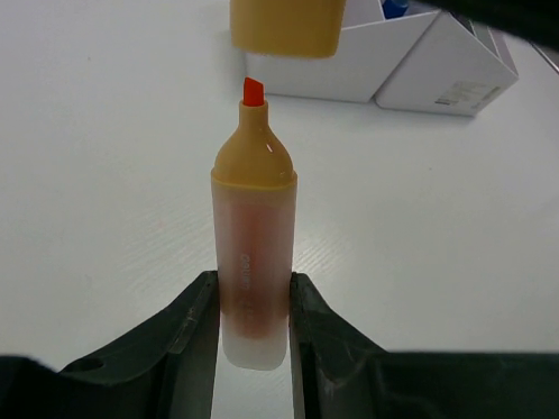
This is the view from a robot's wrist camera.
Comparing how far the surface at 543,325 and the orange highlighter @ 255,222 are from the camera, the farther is the surface at 543,325.
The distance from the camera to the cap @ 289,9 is 9 centimetres.
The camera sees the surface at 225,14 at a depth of 50 centimetres.
